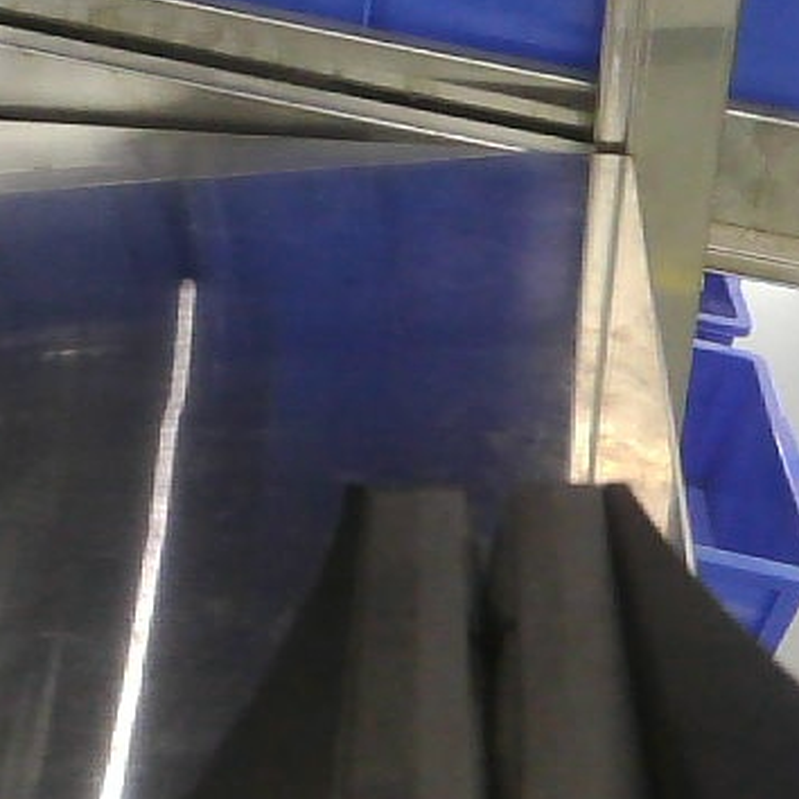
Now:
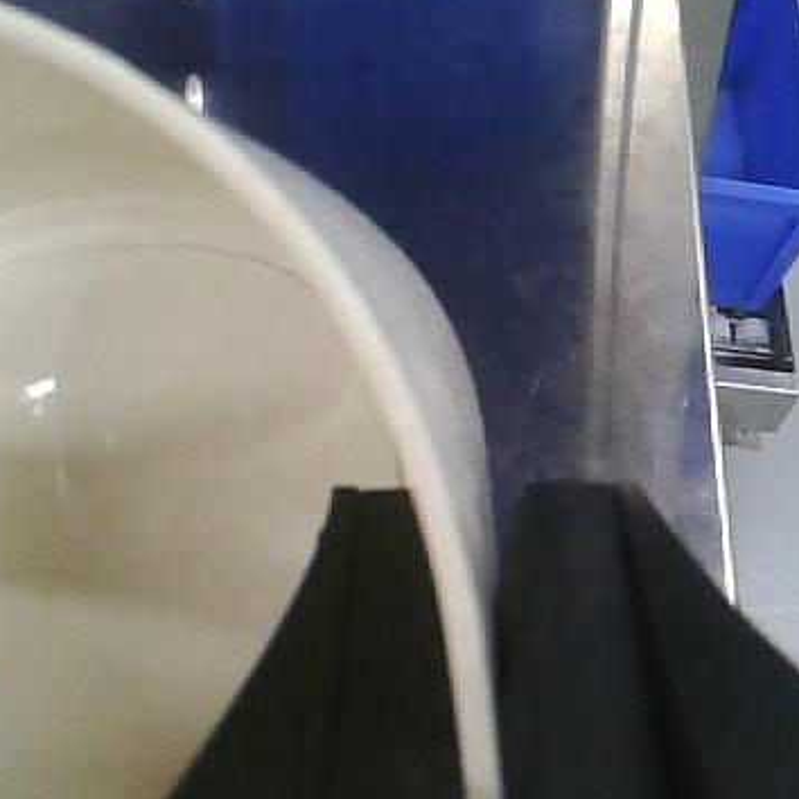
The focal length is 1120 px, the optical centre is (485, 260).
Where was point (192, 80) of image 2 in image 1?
[193, 283]
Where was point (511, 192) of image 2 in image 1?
[488, 376]
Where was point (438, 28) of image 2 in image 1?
[426, 261]
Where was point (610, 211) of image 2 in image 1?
[584, 394]
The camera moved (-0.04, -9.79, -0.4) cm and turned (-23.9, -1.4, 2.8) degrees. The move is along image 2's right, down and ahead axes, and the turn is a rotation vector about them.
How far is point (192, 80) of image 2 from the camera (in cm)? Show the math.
Match in image 1: (193, 283)
Lens distortion: small
Without the rotation = (193, 283) rotated by (23.9, 1.4, -2.8) degrees = (190, -192)
Disparity in y = -192 − 80 = -272 px
Pixels from centre = -192 − 260 = -452 px
Depth = (focal length × move down − pixels from centre × move ahead) / disparity = (1120 × (-9.79) − (-452) × (-0.4)) / (-272) = (-10964.8 − 180.8) / (-272) = -11145.6 / (-272) = 41.0 cm
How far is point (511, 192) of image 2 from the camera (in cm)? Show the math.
Match in image 1: (488, 376)
Lens distortion: small
Without the rotation = (488, 376) rotated by (23.9, 1.4, -2.8) degrees = (511, -105)
Disparity in y = -105 − 192 = -297 px
Pixels from centre = -105 − 260 = -365 px
Depth = (focal length × move down − pixels from centre × move ahead) / disparity = (1120 × (-9.79) − (-365) × (-0.4)) / (-297) = (-10964.8 − 146) / (-297) = -11110.8 / (-297) = 37.4 cm
